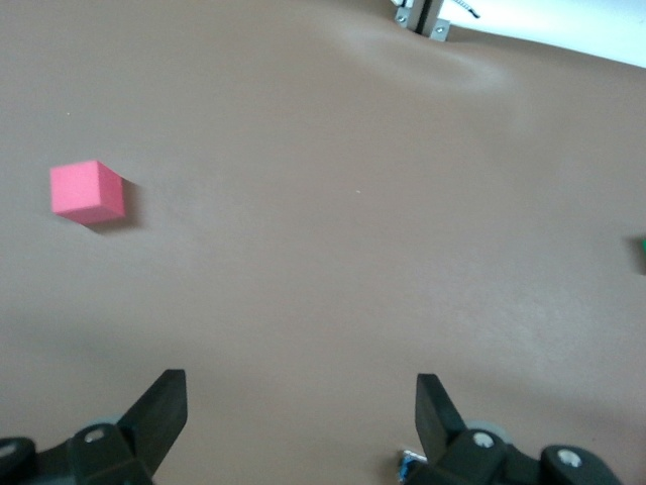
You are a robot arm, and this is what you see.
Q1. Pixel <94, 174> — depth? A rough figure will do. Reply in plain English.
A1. In this image, the depth of pixel <94, 174> is roughly 48 cm.

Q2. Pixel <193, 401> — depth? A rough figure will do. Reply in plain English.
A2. In this image, the depth of pixel <193, 401> is roughly 49 cm.

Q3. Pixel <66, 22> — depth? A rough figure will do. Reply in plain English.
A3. In this image, the depth of pixel <66, 22> is roughly 58 cm.

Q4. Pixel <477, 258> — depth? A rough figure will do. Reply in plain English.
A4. In this image, the depth of pixel <477, 258> is roughly 52 cm.

